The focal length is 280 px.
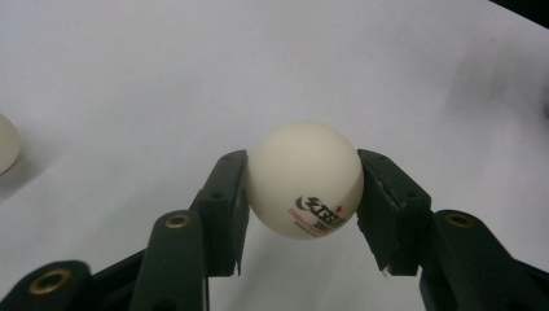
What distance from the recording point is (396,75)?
244mm

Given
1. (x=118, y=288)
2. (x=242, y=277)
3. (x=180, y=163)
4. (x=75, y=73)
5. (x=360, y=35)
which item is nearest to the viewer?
(x=118, y=288)

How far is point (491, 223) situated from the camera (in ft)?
0.606

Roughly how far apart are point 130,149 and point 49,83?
0.075m

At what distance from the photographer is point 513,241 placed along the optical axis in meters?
0.181

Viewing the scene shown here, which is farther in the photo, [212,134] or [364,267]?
[212,134]

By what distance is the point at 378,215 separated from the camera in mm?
78

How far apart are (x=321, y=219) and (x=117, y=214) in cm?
12.3

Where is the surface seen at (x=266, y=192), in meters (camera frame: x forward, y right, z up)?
(0.072, -0.002, -0.009)

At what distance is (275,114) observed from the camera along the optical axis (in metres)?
0.199

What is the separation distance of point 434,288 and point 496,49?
0.333 meters

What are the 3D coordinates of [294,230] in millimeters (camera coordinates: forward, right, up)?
(72, 5, -19)

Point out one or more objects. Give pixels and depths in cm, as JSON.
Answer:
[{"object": "white ping-pong ball", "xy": [304, 178], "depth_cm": 6.8}]

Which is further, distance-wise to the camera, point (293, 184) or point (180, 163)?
point (180, 163)

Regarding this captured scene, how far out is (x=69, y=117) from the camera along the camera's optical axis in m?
0.171

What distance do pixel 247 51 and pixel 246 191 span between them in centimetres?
17.1

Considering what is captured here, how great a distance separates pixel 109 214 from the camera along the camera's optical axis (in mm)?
146

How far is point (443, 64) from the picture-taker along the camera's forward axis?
0.265m
